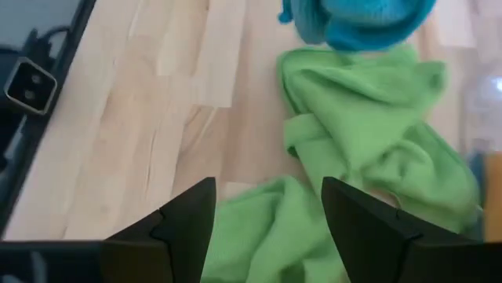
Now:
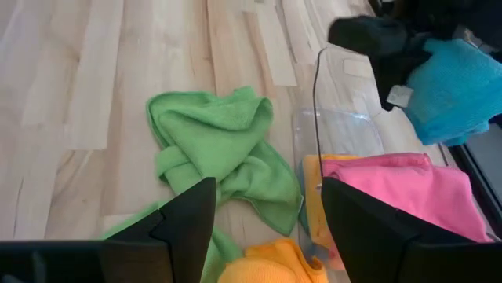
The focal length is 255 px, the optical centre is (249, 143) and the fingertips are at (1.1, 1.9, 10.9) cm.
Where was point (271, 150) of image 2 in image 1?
[431, 135]
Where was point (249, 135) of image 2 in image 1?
[407, 111]
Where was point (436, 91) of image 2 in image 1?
out of view
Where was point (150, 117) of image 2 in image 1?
[281, 76]
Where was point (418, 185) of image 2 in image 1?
out of view
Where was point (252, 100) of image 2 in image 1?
[417, 65]
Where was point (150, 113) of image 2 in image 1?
[281, 71]
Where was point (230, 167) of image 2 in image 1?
[380, 149]
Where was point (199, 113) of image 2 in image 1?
[342, 76]
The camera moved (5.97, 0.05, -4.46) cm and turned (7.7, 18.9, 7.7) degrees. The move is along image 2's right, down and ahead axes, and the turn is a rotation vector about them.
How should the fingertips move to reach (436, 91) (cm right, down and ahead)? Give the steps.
In image 1: out of view, so can't triangulate
Depth ≈ 21.8 cm
Right of the camera ≈ 16.3 cm
Down from the camera ≈ -4.5 cm
From the fingertips = (right, down, depth) − fingertips = (16.3, -4.5, 21.8) − (1.1, 1.9, 10.9) = (15.2, -6.4, 10.9) cm
Between the fingers? no
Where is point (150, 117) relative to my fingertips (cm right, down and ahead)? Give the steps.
In image 1: (281, 76)
Lens distortion: small
Corrected for the turn = (281, 76) rotated by (-7.7, -18.9, -7.7) degrees = (189, 113)
Shift in x = 189 − 150 = 39 px
Pixels from centre = 189 − 249 = -60 px
Depth = (focal length × move right − pixels from centre × move ahead) ÷ shift = (255 × 5.97 − (-60) × (-4.46)) ÷ 39 = (1522.35 − 267.6) ÷ 39 = 1254.75 ÷ 39 = 32.2 cm
Right of the camera = (x − centre x) × depth ÷ focal length = (150 − 249) × 32.2 ÷ 255 = -12.5 cm
Down from the camera = (y − centre y) × depth ÷ focal length = (117 − 143) × 32.2 ÷ 255 = -3.3 cm
From the fingertips = (right, down, depth) − fingertips = (-12.5, -3.3, 32.2) − (1.1, 1.9, 10.9) = (-13.6, -5.2, 21.3) cm
Between the fingers? no
